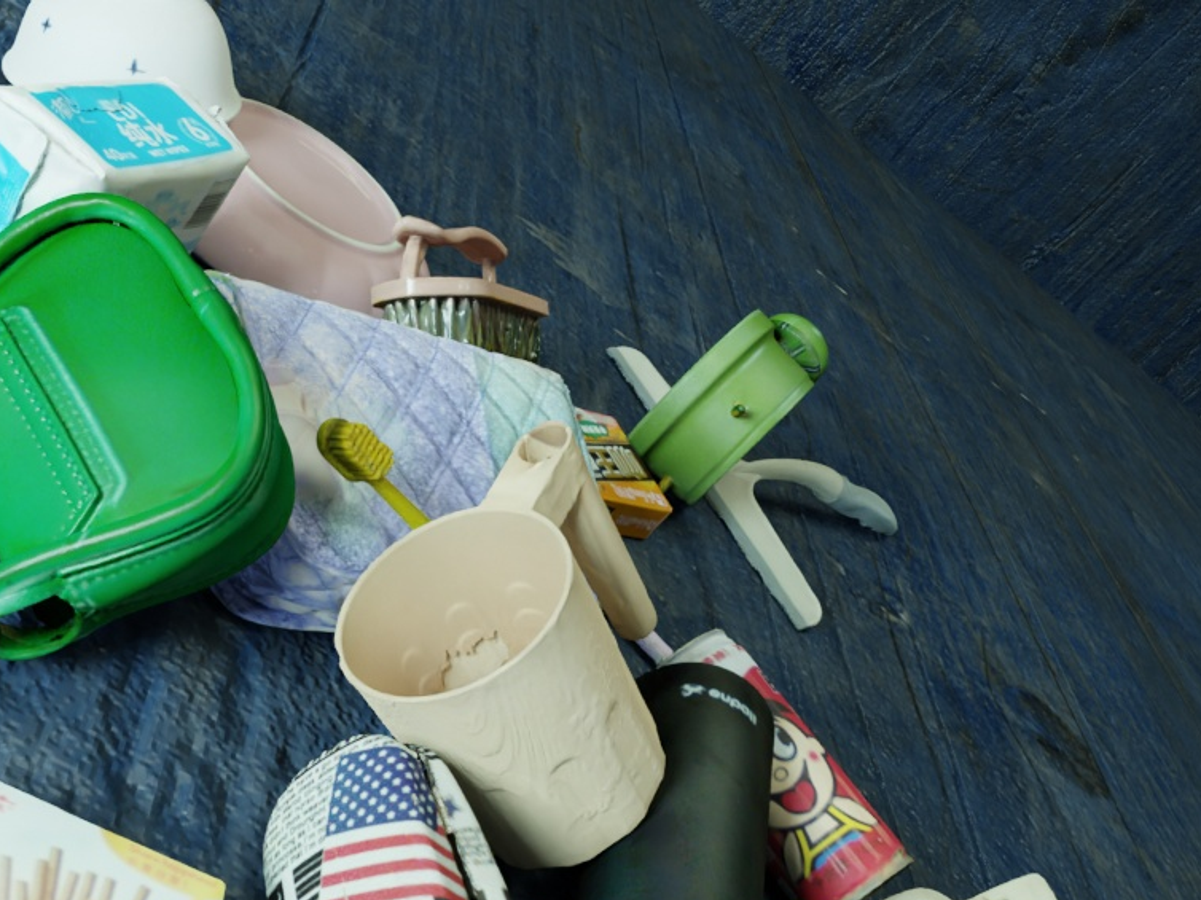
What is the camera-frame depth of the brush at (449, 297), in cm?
73.8
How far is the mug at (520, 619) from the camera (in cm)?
51.4
